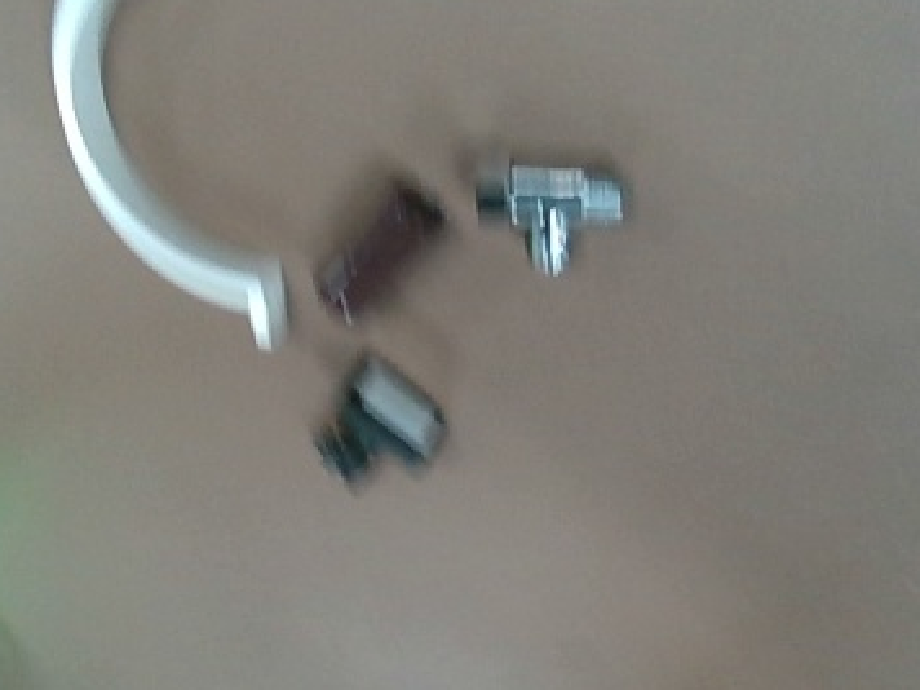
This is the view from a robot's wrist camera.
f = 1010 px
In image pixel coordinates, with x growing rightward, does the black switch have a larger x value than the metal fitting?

No.

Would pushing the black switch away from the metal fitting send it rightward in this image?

No.

